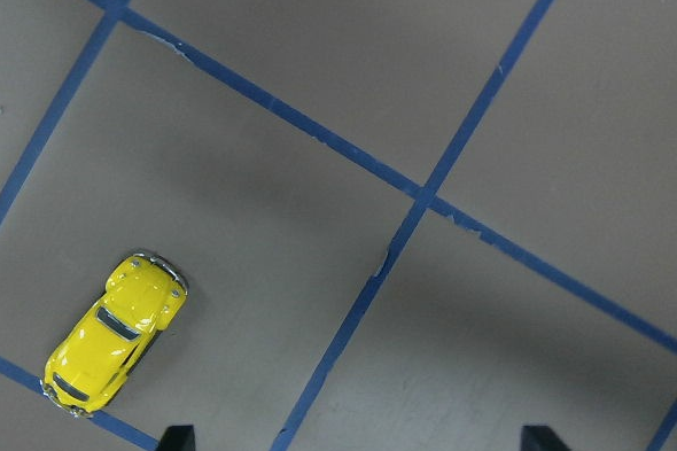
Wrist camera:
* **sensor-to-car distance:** 12 inches
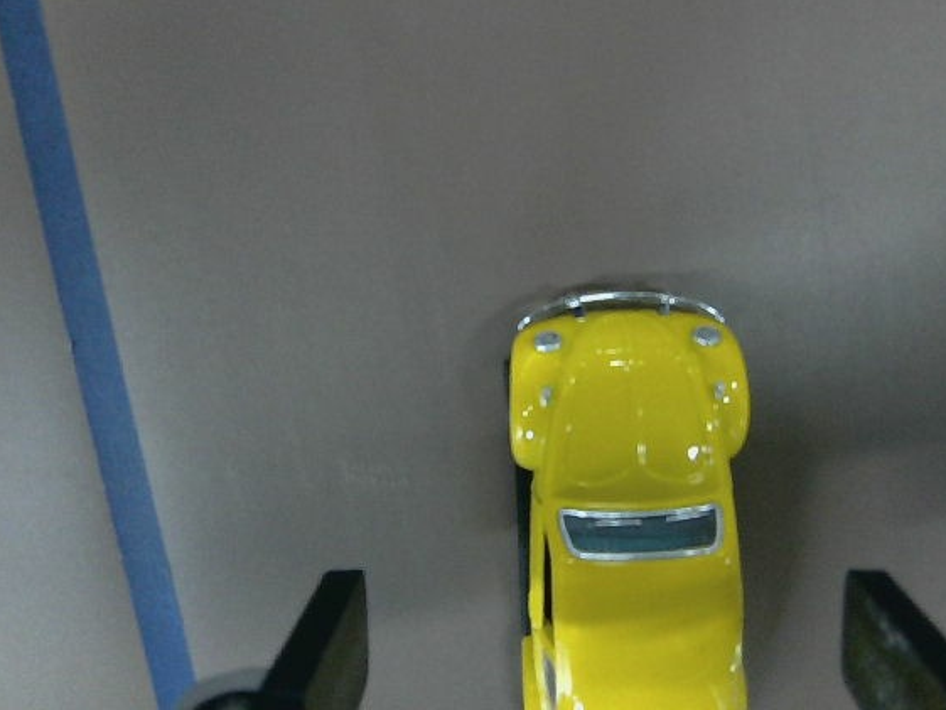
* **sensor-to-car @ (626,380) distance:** 6 inches
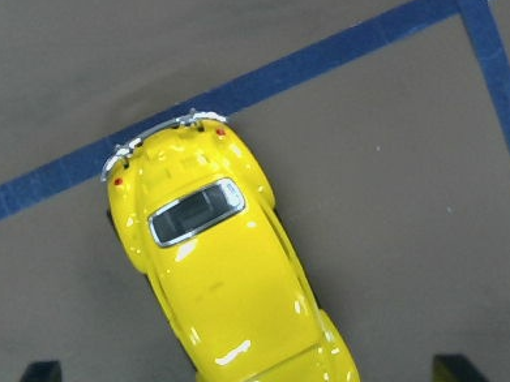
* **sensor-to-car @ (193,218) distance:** 6 inches
